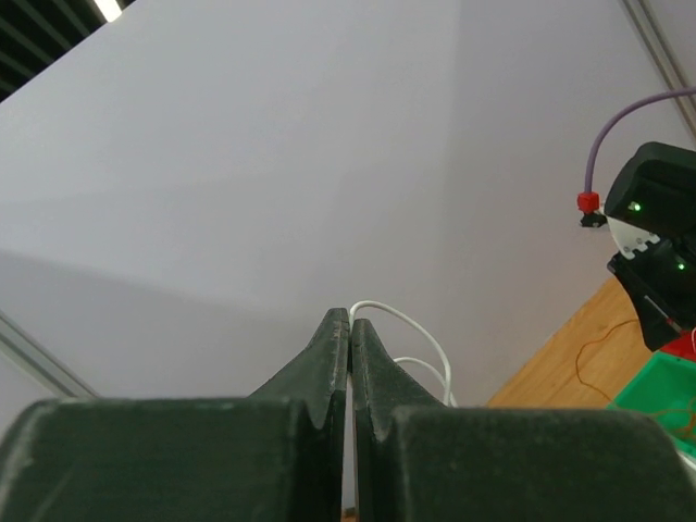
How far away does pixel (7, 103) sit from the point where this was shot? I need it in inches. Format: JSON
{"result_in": 26.9}
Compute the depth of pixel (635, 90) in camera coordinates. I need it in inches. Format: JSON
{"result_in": 37.0}
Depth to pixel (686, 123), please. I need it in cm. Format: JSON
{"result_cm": 97.4}
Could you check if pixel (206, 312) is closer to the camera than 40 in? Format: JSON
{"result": true}
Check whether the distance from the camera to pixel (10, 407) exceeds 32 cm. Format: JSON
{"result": true}
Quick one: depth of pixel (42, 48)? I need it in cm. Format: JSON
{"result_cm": 281.5}
